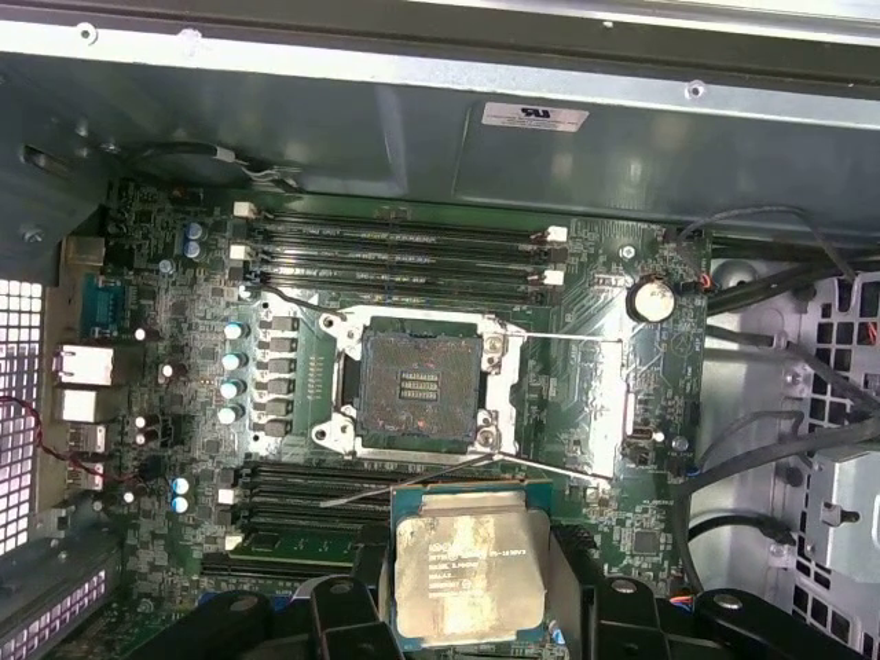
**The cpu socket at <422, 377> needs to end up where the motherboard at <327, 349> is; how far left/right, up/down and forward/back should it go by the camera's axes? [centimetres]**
Left by 4.8 cm, then up by 1.4 cm, then forward by 0.2 cm.

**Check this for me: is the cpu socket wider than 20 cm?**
No.

